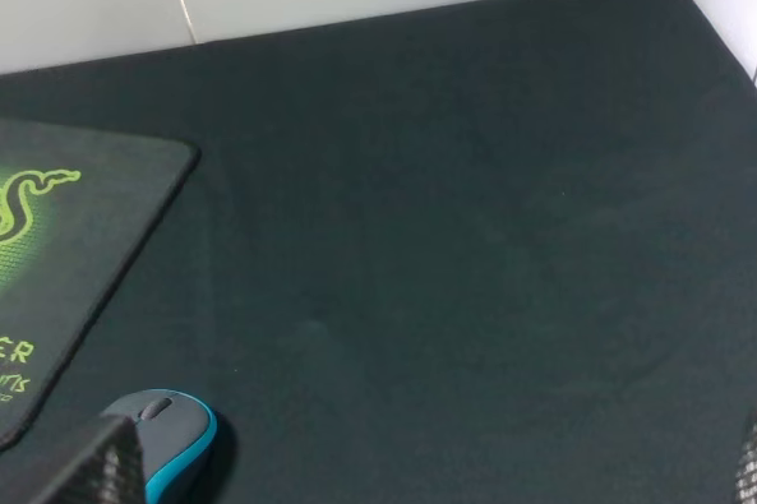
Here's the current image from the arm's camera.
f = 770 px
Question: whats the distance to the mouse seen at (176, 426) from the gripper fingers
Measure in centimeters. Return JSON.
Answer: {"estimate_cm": 28.7}

